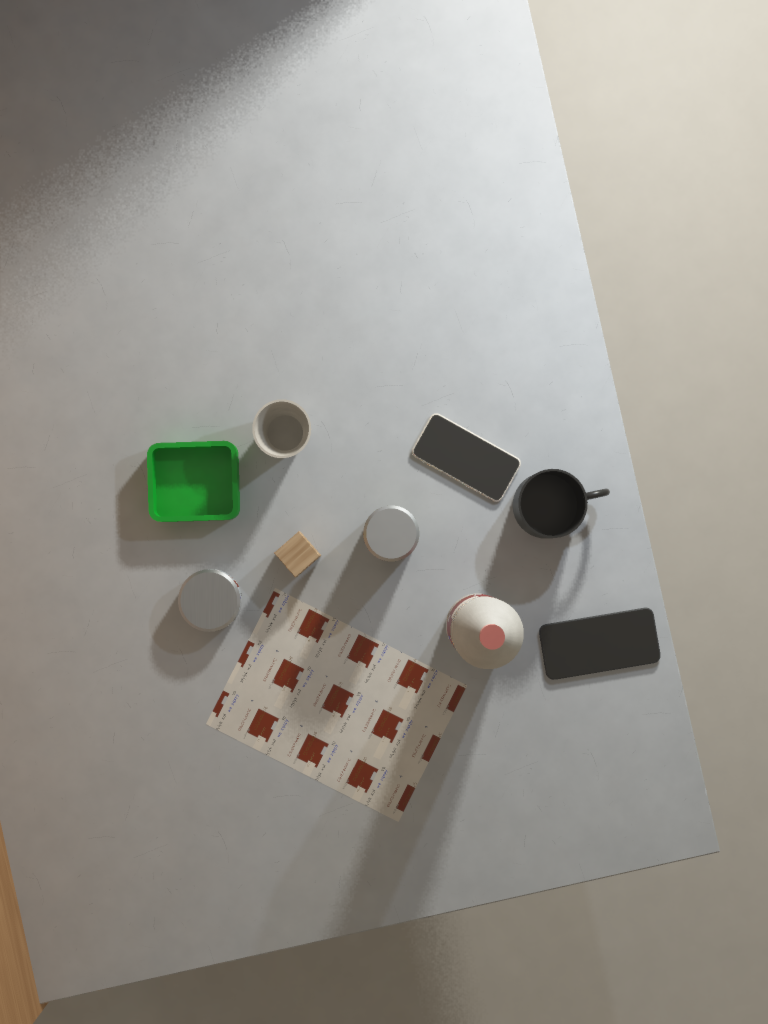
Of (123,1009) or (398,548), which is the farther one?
(123,1009)

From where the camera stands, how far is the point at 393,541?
7.170ft

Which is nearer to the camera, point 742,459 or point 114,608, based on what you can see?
point 114,608

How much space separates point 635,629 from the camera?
2285 mm

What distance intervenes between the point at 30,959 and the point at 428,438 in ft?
2.952

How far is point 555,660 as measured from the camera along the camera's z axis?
228.4 centimetres

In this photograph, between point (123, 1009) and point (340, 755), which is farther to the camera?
point (123, 1009)

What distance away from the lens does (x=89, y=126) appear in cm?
230.9

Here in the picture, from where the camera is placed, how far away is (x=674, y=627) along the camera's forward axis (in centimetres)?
293.0

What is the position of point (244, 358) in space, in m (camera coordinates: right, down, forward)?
(-0.193, -0.212, 2.301)

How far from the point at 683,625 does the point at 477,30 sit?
3.734ft

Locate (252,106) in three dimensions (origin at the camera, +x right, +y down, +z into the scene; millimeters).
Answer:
(-183, -563, 2309)

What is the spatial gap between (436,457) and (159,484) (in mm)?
384

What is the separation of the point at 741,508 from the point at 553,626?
2.557ft

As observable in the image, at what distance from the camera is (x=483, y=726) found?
7.512ft

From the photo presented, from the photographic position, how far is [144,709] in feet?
7.513

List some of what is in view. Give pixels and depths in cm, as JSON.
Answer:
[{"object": "cup", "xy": [281, 428], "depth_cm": 229.5}, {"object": "mug", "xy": [552, 503], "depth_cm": 229.3}]

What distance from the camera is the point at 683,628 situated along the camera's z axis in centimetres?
293.0
